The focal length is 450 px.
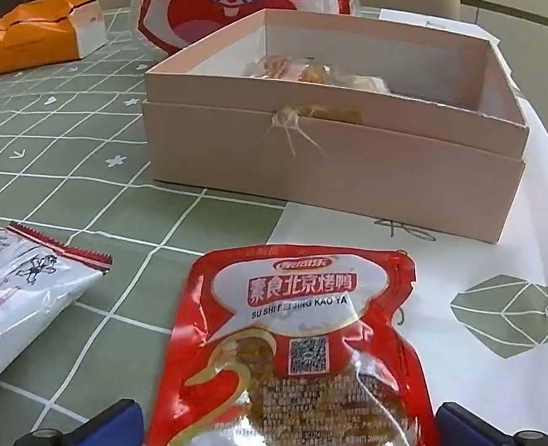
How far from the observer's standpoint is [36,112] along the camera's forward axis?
0.39 m

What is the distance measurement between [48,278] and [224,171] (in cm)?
11.4

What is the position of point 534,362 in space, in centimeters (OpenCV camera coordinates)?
(10.2, 5.1, 15.3)

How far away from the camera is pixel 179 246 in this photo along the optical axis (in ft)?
0.72

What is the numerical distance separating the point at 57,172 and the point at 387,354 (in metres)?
0.25

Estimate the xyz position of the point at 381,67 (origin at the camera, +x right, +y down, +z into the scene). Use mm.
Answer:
(89, -134, 369)

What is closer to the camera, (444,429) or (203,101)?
(444,429)

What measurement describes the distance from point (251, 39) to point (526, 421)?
33.3 cm

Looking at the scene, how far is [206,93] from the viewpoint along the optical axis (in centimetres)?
22.7

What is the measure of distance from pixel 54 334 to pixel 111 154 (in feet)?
0.53

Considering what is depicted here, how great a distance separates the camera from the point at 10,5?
161.3 centimetres

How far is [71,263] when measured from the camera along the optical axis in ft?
0.59

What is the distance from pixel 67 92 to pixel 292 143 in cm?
31.1

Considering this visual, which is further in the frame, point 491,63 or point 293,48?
point 293,48

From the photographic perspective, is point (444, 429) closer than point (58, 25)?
Yes

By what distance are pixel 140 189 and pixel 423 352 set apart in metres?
0.18

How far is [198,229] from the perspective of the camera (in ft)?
0.76

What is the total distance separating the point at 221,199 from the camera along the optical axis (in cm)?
25.2

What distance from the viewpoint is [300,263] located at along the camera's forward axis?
0.18 m

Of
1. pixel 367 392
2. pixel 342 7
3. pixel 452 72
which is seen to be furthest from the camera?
pixel 342 7

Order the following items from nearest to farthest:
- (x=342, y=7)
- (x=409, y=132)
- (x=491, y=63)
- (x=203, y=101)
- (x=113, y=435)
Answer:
1. (x=113, y=435)
2. (x=409, y=132)
3. (x=203, y=101)
4. (x=491, y=63)
5. (x=342, y=7)

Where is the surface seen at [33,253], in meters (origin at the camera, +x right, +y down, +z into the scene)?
(-0.104, 0.010, 0.180)

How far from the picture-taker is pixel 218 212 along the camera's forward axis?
0.24 metres
